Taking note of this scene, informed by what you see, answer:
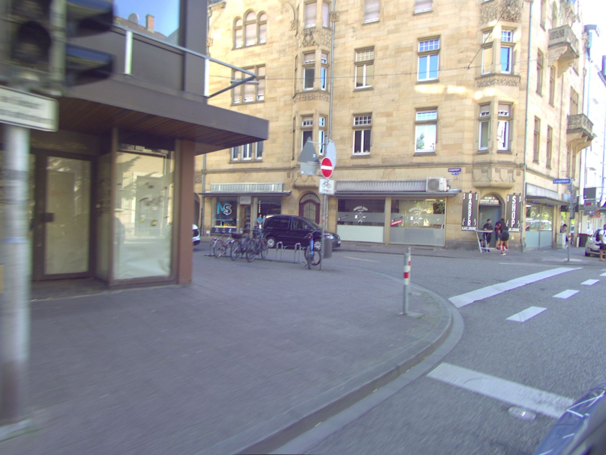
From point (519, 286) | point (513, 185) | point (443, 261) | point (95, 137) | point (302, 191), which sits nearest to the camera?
point (95, 137)

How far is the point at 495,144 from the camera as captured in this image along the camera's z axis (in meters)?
20.3

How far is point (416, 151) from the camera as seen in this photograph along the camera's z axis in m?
21.6

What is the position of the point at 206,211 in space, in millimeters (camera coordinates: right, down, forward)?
(-7033, -1108, 26854)

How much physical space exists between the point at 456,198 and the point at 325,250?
7.99 meters

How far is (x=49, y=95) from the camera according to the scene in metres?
2.54

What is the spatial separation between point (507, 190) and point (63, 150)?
21.3 meters

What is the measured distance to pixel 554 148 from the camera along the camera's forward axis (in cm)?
2562

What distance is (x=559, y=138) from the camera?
26.3 metres

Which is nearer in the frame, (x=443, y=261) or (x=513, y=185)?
(x=443, y=261)

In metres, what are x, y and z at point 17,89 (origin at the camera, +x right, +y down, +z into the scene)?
(-1.91, -0.89, 2.38)

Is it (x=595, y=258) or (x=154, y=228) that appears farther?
(x=595, y=258)

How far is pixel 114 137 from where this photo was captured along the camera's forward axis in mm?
6275

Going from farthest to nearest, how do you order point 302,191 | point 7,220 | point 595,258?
point 302,191, point 595,258, point 7,220

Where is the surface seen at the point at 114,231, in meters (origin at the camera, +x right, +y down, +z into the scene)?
(-3.31, 0.08, 6.39)

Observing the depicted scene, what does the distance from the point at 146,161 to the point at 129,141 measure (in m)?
0.44

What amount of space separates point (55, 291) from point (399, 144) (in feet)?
64.2

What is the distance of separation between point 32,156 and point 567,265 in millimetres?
17157

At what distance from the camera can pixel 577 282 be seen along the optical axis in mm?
10545

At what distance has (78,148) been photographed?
6714mm

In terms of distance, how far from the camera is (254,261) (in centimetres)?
1221

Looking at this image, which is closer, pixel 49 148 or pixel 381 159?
pixel 49 148

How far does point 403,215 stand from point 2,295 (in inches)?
773
